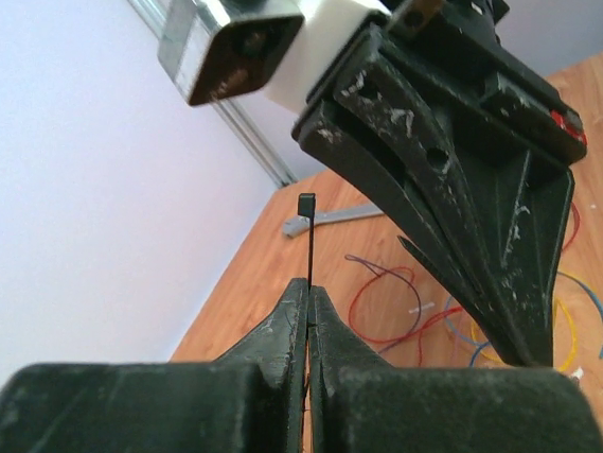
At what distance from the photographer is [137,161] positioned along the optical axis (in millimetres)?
697

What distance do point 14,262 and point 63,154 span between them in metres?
0.173

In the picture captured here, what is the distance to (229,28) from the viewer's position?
13.3 centimetres

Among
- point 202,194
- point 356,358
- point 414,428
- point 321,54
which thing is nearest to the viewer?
point 414,428

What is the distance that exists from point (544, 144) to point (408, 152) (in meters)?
0.058

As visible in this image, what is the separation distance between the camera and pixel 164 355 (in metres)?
0.638

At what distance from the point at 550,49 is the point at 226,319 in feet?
2.000

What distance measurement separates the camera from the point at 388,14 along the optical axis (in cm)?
14.6

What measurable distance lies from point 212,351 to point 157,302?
149 mm

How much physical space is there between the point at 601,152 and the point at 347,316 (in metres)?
0.297

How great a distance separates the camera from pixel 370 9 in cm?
14.4

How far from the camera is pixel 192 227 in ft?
2.435

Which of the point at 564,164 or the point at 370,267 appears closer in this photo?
the point at 564,164

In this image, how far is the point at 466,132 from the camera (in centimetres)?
15.3

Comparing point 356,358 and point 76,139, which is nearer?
point 356,358

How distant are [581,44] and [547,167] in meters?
0.556

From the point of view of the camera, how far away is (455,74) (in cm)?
15.2

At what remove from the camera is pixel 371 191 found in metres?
0.164

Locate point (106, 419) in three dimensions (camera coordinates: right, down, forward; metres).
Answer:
(-0.015, 0.015, 0.032)

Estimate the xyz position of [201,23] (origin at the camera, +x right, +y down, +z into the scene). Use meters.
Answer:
(-0.032, -0.065, 0.135)

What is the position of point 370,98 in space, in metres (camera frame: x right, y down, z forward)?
(0.023, -0.043, 0.140)

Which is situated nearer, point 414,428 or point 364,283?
point 414,428

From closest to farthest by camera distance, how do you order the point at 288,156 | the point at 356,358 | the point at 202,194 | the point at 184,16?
1. the point at 356,358
2. the point at 184,16
3. the point at 202,194
4. the point at 288,156
